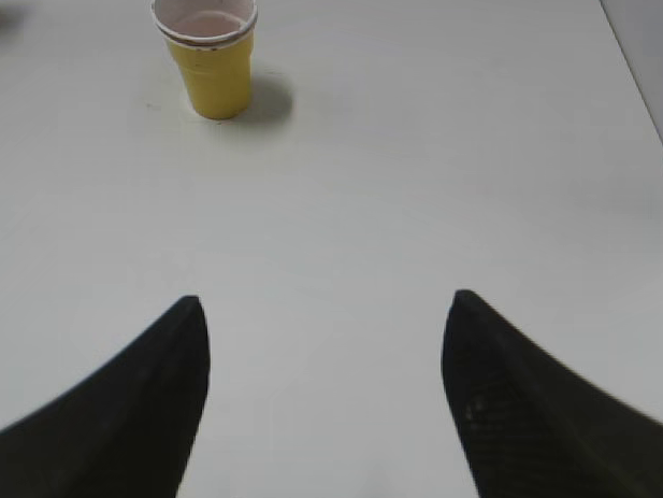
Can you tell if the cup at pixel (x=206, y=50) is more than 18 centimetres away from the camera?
Yes
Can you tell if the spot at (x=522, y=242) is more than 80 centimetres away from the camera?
No
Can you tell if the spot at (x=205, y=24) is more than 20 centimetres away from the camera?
Yes
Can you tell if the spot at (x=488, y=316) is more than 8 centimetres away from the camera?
Yes
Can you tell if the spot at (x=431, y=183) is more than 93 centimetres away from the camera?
No
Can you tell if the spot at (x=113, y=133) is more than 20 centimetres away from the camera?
Yes
